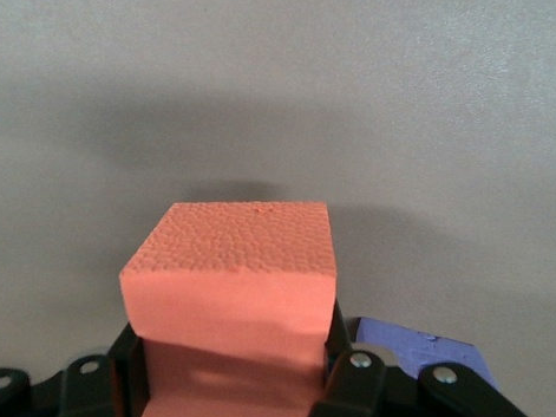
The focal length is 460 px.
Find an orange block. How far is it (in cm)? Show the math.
Pixel: (228, 285)
Edges: (129, 318), (331, 318)
Span in the image = 331 - 129 = 202 px
Actual span ~ 5.5 cm
Depth = focal length * actual span / span in the image = 460 * 5.5 / 202 = 12.5 cm
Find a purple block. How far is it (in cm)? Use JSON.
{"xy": [417, 350], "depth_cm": 21.2}
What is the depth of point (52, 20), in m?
0.232
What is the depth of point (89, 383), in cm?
10.6
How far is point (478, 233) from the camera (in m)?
0.217
